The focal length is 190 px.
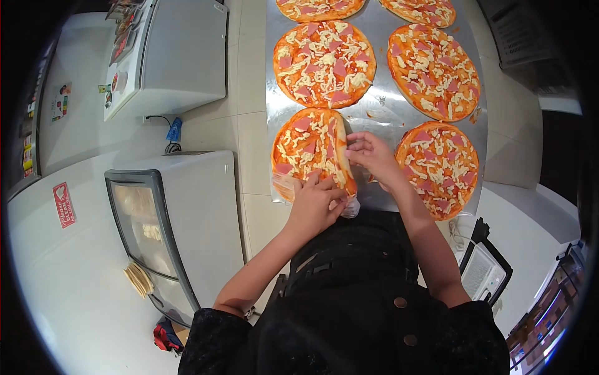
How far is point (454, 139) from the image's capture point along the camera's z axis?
32.8 centimetres

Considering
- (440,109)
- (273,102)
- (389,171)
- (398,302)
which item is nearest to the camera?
(398,302)

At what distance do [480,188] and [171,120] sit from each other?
2.124 meters

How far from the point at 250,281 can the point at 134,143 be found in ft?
5.866

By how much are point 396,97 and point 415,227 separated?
0.949 feet

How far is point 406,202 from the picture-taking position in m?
0.276

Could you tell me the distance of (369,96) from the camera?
37.0 centimetres

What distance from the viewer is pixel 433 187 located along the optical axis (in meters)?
0.383

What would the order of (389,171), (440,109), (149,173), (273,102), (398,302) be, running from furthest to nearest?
(149,173)
(273,102)
(440,109)
(389,171)
(398,302)

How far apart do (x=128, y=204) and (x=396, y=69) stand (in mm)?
1409

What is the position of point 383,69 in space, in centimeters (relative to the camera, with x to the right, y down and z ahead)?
(19.0, -29.9, 34.0)

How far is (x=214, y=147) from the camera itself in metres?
1.424

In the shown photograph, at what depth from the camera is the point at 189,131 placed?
143.0 cm

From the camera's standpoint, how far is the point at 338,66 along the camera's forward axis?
0.356m

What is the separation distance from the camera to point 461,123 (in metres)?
0.309

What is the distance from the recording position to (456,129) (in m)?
0.318

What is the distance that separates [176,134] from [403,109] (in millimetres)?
1812

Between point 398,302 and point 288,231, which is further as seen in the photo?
point 288,231

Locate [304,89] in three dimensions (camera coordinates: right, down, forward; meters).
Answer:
(0.007, -0.251, 0.393)

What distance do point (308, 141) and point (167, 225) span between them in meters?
0.816

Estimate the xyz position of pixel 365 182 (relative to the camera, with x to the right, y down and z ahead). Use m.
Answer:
(0.152, -0.038, 0.440)

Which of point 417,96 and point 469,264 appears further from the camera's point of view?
point 469,264

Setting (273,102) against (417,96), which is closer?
(417,96)
